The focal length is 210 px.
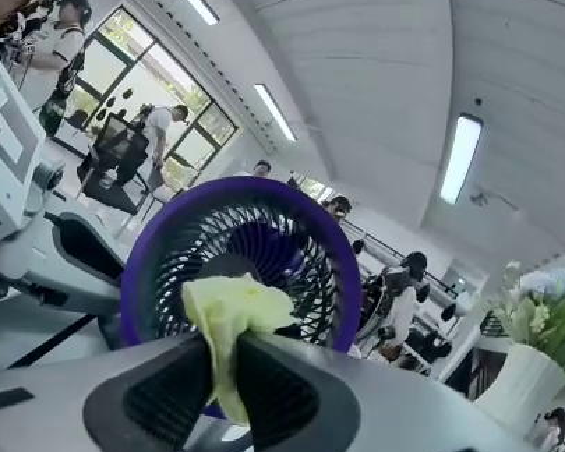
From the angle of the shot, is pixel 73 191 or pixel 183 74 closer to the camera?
pixel 73 191

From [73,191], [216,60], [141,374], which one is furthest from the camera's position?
[216,60]

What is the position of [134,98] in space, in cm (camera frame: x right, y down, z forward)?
(-257.6, -242.9, 287.4)

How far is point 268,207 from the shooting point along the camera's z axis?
15.7 centimetres

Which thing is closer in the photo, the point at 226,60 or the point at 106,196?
the point at 106,196

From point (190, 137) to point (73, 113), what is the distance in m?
2.388

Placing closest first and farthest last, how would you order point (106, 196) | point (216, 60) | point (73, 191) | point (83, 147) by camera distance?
point (106, 196)
point (73, 191)
point (83, 147)
point (216, 60)

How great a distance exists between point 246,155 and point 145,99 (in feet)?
8.576

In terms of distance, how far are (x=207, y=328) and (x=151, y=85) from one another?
457.4 centimetres

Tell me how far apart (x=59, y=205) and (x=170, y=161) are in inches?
183.11

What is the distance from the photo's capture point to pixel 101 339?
0.395ft

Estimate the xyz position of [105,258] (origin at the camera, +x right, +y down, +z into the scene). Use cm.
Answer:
(-15.7, 3.1, 14.4)

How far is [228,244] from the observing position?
145 millimetres

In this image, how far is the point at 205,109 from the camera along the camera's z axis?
3938 millimetres

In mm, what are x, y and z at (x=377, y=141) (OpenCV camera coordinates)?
(1346, -1142, 2829)

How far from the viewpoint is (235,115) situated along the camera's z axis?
4.363m

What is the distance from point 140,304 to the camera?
116 mm

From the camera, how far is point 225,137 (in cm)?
459.4

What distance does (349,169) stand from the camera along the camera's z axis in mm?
4012

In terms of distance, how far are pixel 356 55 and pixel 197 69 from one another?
3084mm

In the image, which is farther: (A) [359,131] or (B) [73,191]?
(A) [359,131]

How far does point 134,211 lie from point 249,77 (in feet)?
10.227

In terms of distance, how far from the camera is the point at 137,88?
9.266ft
